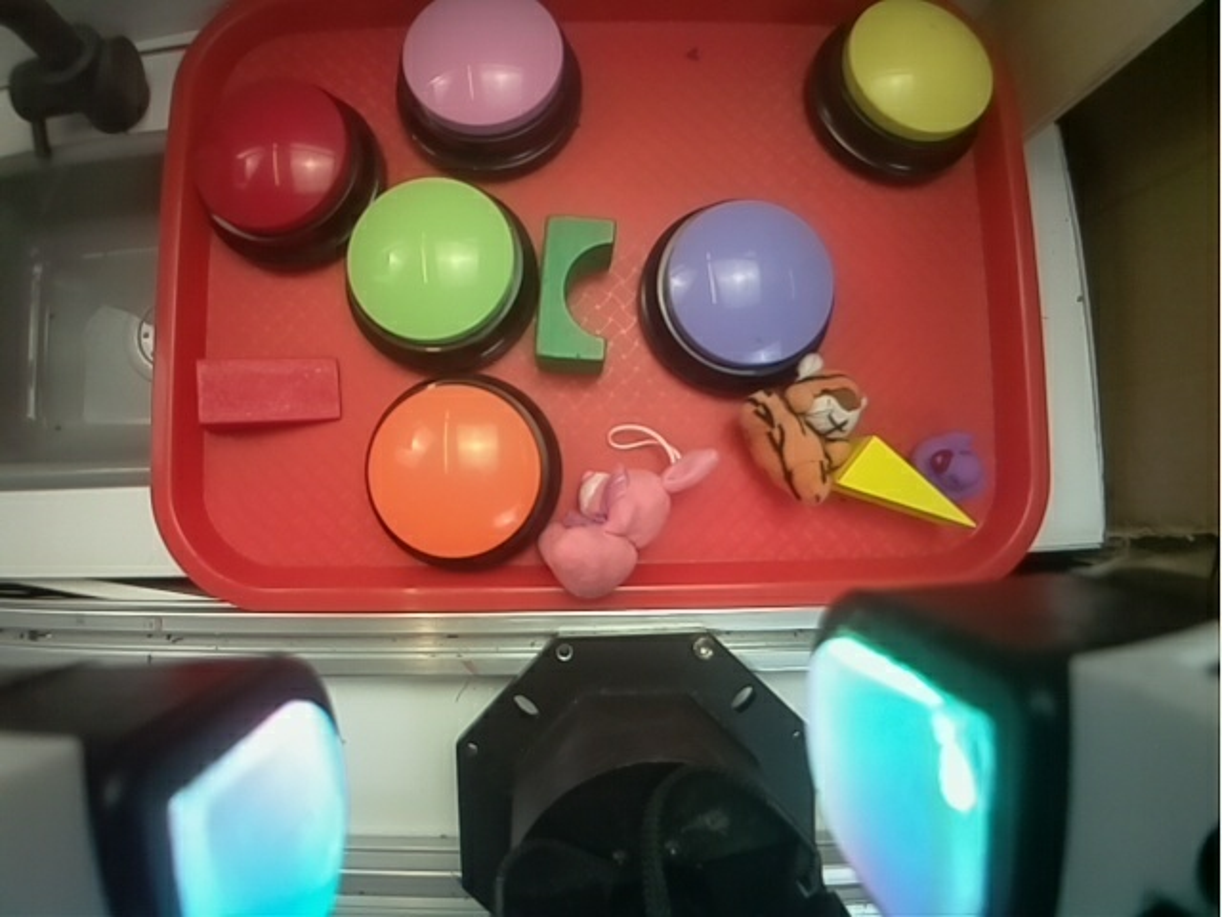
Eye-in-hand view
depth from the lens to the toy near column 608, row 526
roughly 24.9 cm

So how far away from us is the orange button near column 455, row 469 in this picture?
roughly 25.7 cm

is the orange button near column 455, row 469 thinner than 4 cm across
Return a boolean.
false

